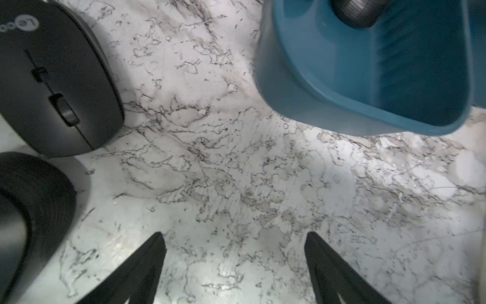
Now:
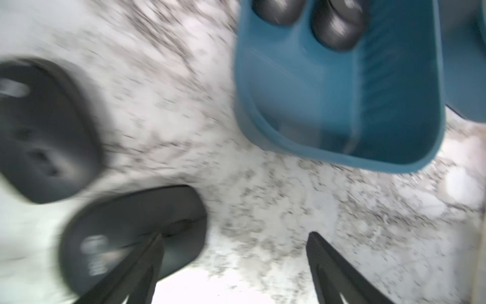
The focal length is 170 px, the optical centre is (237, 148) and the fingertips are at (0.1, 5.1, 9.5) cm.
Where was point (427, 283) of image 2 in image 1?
[439, 261]
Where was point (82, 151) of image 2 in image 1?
[105, 105]
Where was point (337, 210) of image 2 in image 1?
[355, 185]
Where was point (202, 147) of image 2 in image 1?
[223, 113]
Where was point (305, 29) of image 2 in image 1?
[325, 3]
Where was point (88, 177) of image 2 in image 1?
[108, 134]
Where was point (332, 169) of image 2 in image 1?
[350, 144]
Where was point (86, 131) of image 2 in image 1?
[108, 82]
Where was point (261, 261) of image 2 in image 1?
[281, 232]
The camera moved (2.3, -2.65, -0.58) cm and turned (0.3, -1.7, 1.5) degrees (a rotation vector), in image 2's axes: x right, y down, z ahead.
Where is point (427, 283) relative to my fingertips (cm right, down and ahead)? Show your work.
In image 1: (439, 261)
Lens distortion: small
Without the rotation = (439, 261) rotated by (-0.3, 1.7, -1.5) degrees = (455, 261)
Shift in x = 455 - 427 = 28 px
Pixels from centre = 455 - 237 = 218 px
Depth = (focal length · move right - pixels from centre · move ahead) / shift = (170 · 2.3 - 218 · (-0.58)) / 28 = (391 - (-126.44)) / 28 = 517.44 / 28 = 18.5 cm
Right of the camera ≈ 20.6 cm
Down from the camera ≈ 13.6 cm
From the fingertips = (right, down, depth) - fingertips = (20.6, 13.6, 18.5) - (0.1, 5.1, 9.5) = (20.5, 8.5, 9.0) cm
Would the fingertips close on that exact spot? no
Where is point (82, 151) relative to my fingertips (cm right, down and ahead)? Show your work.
In image 1: (105, 105)
Lens distortion: small
Without the rotation = (105, 105) rotated by (-0.3, 1.7, -1.5) degrees = (112, 110)
Shift in y = 110 - 151 = -41 px
Pixels from centre = 110 - 148 = -38 px
Depth = (focal length · move down - pixels from centre · move ahead) / shift = (170 · (-2.65) - (-38) · (-0.58)) / (-41) = (-450.5 - 22.04) / (-41) = -472.54 / (-41) = 11.5 cm
Right of the camera = (x - centre x) · depth / focal length = (82 - 237) · 11.5 / 170 = -10.5 cm
Down from the camera = (y - centre y) · depth / focal length = (151 - 148) · 11.5 / 170 = 0.2 cm
From the fingertips = (right, down, depth) - fingertips = (-10.5, 0.2, 11.5) - (0.1, 5.1, 9.5) = (-10.6, -4.9, 2.0) cm
Would the fingertips close on that exact spot? no
